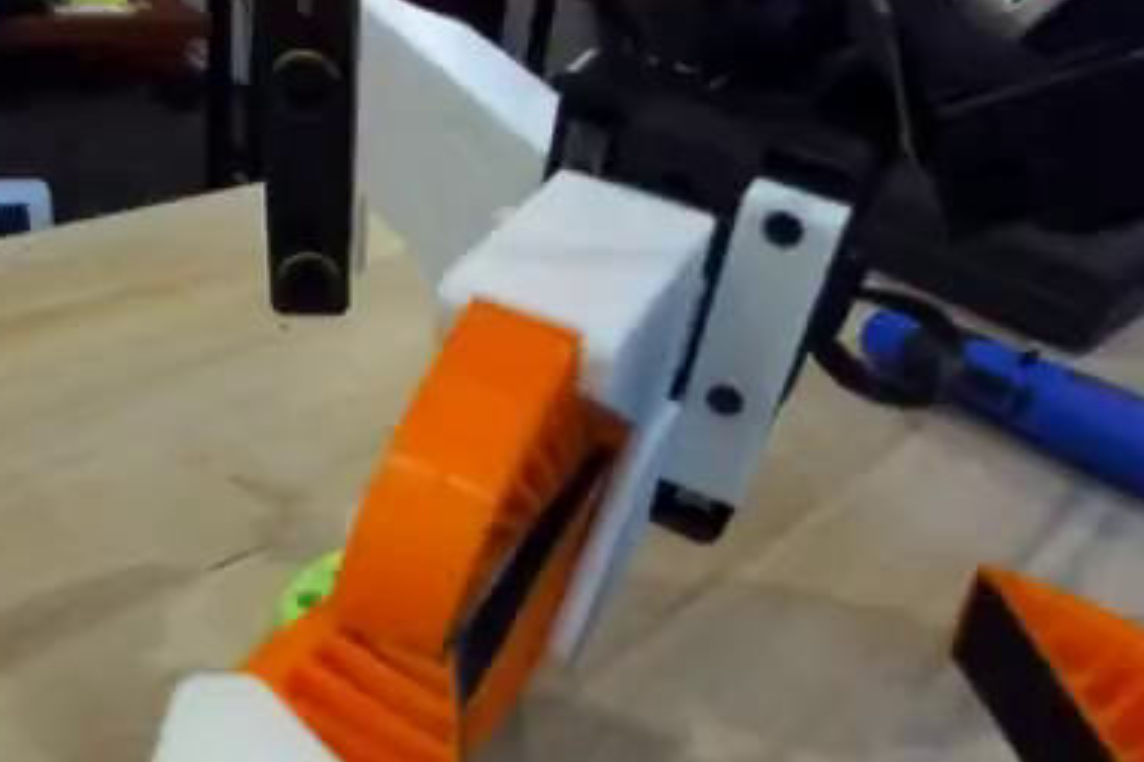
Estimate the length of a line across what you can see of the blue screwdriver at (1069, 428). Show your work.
True size ≈ 4.4 cm
Opposite edges: (1058, 457), (1089, 378)
Apparent size = √((1089 - 1058)² + (457 - 378)²) = 85 px
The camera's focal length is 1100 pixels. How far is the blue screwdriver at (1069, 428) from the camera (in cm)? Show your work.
Distance = focal length × true size / apparent size = 1100 × 4.4 / 85 = 56.9 cm
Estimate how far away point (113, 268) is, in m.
0.630
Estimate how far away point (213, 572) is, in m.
0.431
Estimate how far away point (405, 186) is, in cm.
29.4
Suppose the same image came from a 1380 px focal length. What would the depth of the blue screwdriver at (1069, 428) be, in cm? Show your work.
Distance = focal length × true size / apparent size = 1380 × 4.4 / 85 = 71.4 cm
